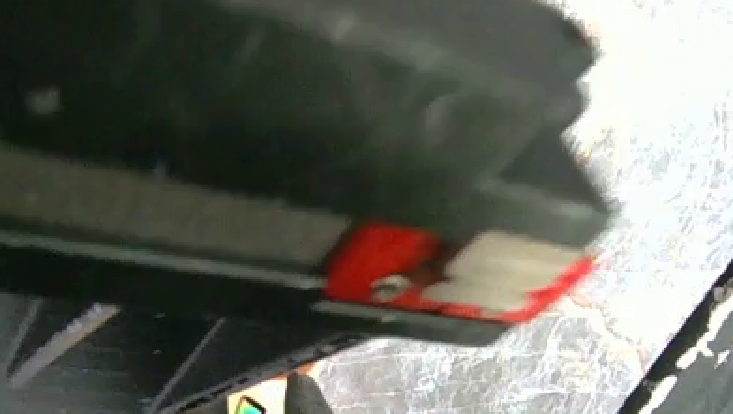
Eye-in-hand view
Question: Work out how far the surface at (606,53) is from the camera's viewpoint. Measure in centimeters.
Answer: approximately 16.3 centimeters

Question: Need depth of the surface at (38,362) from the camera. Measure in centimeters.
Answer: approximately 8.5 centimeters

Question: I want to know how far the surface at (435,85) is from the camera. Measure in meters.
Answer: approximately 0.040 meters

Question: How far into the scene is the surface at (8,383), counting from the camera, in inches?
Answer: approximately 3.5 inches

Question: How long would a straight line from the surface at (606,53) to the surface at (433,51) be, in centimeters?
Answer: approximately 13.3 centimeters

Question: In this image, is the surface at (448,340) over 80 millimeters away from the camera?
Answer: no

